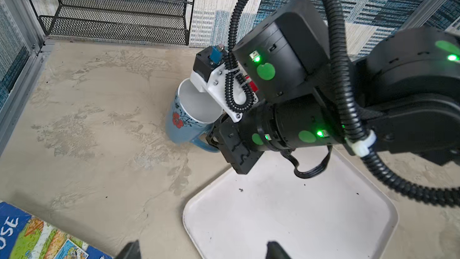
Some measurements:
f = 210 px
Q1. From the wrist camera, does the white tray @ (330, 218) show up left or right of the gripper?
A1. right

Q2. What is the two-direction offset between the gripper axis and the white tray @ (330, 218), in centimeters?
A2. 25.0 cm to the right and 26.5 cm down

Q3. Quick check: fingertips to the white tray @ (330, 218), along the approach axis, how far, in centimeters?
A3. 21.1 cm

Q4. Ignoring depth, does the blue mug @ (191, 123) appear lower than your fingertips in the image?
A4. no

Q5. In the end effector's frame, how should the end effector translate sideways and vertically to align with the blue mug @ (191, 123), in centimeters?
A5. 1.5 cm to the left and 6.8 cm down

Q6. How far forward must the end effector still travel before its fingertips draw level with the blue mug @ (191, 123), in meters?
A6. 0.215 m

